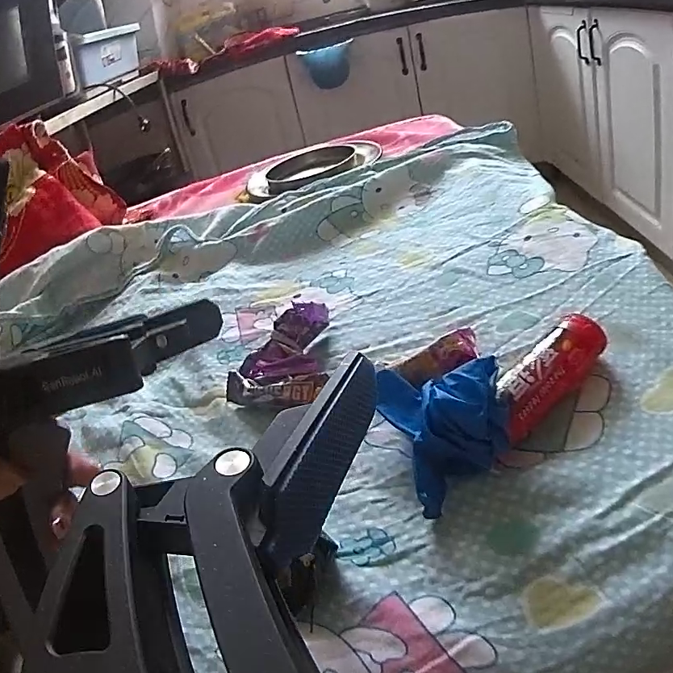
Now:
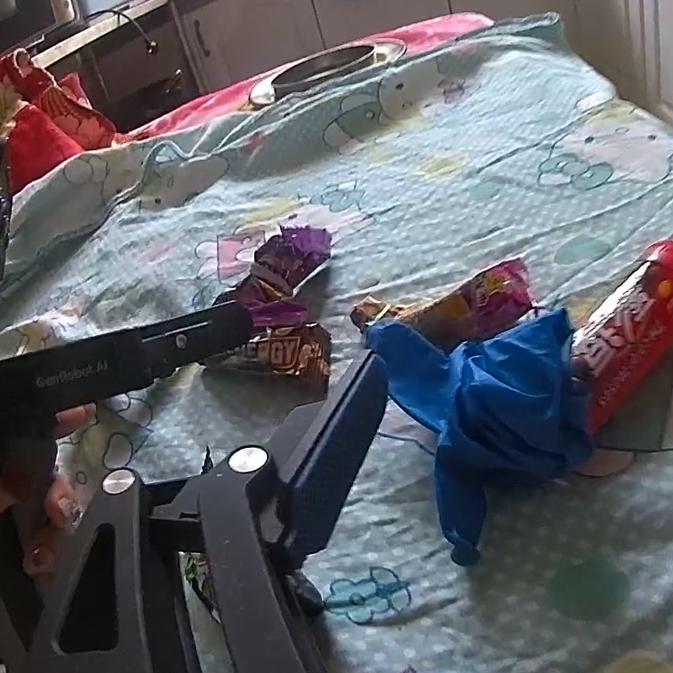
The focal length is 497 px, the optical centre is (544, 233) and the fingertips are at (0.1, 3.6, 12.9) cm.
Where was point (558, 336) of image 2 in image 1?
[487, 370]
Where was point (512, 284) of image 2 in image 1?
[464, 344]
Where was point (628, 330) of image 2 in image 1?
[538, 372]
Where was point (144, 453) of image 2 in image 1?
[188, 467]
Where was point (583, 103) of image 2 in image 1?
[525, 207]
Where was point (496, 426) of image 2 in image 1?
[450, 425]
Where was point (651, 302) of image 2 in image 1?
[556, 354]
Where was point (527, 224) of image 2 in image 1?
[477, 304]
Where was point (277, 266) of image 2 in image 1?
[291, 332]
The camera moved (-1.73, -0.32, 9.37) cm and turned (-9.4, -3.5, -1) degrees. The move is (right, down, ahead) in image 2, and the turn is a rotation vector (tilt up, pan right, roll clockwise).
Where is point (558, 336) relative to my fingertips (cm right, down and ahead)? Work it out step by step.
In image 1: (487, 370)
Lens distortion: too large to triangulate
Estimated depth ≈ 13.7 cm
Right of the camera = (x - centre x) * depth / focal length = (558 - 544) * 13.7 / 497 = 0.4 cm
Down from the camera = (y - centre y) * depth / focal length = (336 - 233) * 13.7 / 497 = 2.8 cm
From the fingertips = (right, down, depth) - fingertips = (0.4, 2.8, 13.7) - (0.1, 3.6, 12.9) = (0.3, -0.8, 0.8) cm
Is that point where the fingertips would close? maybe
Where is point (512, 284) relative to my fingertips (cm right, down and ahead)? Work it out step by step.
In image 1: (464, 344)
Lens distortion: too large to triangulate
Estimated depth ≈ 19.5 cm
Right of the camera = (x - centre x) * depth / focal length = (512 - 544) * 19.5 / 497 = -1.3 cm
Down from the camera = (y - centre y) * depth / focal length = (284 - 233) * 19.5 / 497 = 2.0 cm
From the fingertips = (right, down, depth) - fingertips = (-1.3, 2.0, 19.5) - (0.1, 3.6, 12.9) = (-1.4, -1.6, 6.6) cm
Is that point where the fingertips would close? no
